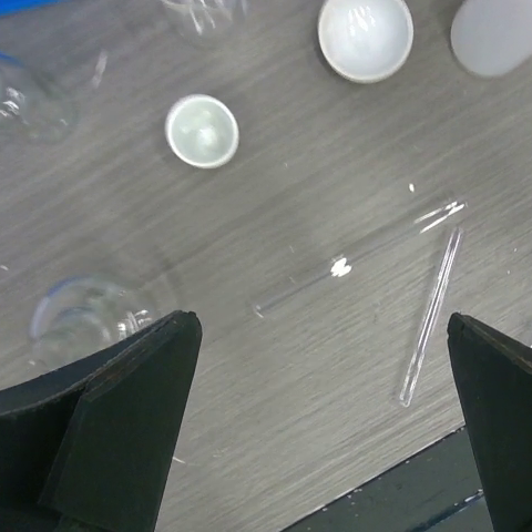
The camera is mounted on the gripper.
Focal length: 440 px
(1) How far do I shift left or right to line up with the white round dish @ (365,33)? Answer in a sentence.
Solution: The off-center distance of the white round dish @ (365,33) from the gripper centerline is 2.8 centimeters to the right.
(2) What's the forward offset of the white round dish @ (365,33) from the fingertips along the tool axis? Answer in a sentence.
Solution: The approach depth from the fingertips to the white round dish @ (365,33) is about 24.0 centimeters.
